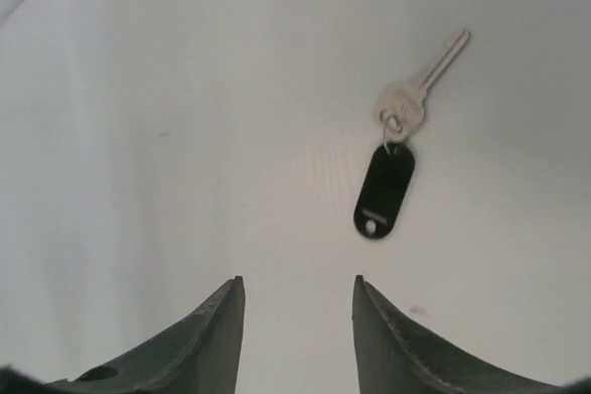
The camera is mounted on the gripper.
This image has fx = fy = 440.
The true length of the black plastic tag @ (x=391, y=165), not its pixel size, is 1.9 in.
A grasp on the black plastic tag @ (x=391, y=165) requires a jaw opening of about 0.8 in.
